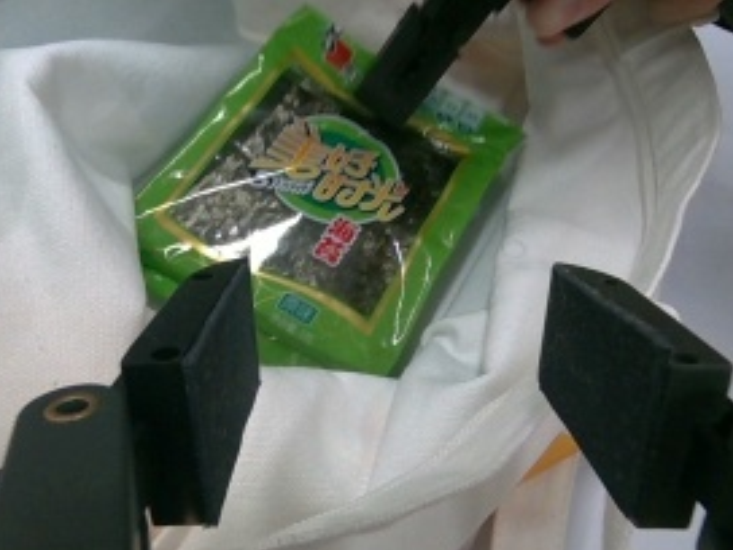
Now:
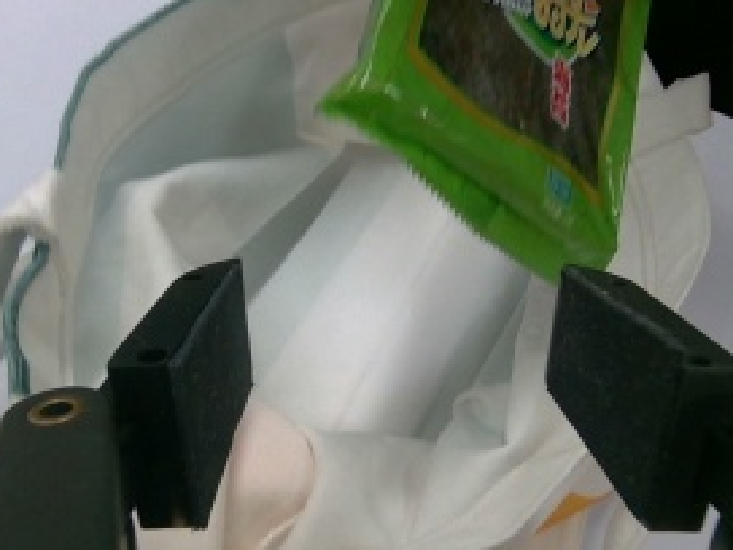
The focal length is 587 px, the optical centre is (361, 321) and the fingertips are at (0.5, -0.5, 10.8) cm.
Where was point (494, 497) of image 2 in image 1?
[470, 433]
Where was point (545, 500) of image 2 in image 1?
[531, 433]
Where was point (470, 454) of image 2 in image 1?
[441, 388]
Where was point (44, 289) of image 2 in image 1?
out of view
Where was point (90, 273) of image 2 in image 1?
out of view
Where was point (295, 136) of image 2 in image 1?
[232, 28]
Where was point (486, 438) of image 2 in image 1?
[460, 370]
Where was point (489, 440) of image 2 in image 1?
[463, 373]
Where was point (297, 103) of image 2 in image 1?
[237, 1]
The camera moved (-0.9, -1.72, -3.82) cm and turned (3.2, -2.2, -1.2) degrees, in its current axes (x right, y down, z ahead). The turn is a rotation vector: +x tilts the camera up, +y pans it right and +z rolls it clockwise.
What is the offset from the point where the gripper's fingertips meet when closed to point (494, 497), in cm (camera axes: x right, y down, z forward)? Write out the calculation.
Match in image 1: (470, 433)
Lens distortion: small
Without the rotation = (470, 433) rotated by (-3.2, 2.2, 1.2) degrees = (492, 471)
Shift in y = 471 − 497 = -26 px
Pixels from centre = 471 − 321 = 150 px
Depth = (focal length × move down − pixels from centre × move ahead) / shift = (587 × (-1.72) − 150 × (-3.82)) / (-26) = (-1009.64 − (-573)) / (-26) = -436.64 / (-26) = 16.8 cm
Right of the camera = (x − centre x) × depth / focal length = (494 − 361) × 16.8 / 587 = 3.8 cm
Down from the camera = (y − centre y) × depth / focal length = (497 − 321) × 16.8 / 587 = 5.0 cm
From the fingertips = (right, down, depth) − fingertips = (3.8, 5.0, 16.8) − (0.5, -0.5, 10.8) = (3.3, 5.5, 6.0) cm
Between the fingers? no
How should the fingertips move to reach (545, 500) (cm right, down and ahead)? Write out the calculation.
Match in image 1: (531, 433)
Lens distortion: small
Without the rotation = (531, 433) rotated by (-3.2, 2.2, 1.2) degrees = (555, 473)
Shift in y = 473 − 500 = -27 px
Pixels from centre = 473 − 321 = 152 px
Depth = (focal length × move down − pixels from centre × move ahead) / shift = (587 × (-1.72) − 152 × (-3.82)) / (-27) = (-1009.64 − (-580.64)) / (-27) = -429 / (-27) = 15.9 cm
Right of the camera = (x − centre x) × depth / focal length = (545 − 361) × 15.9 / 587 = 5.0 cm
Down from the camera = (y − centre y) × depth / focal length = (500 − 321) × 15.9 / 587 = 4.8 cm
From the fingertips = (right, down, depth) − fingertips = (5.0, 4.8, 15.9) − (0.5, -0.5, 10.8) = (4.5, 5.3, 5.1) cm
Between the fingers? no
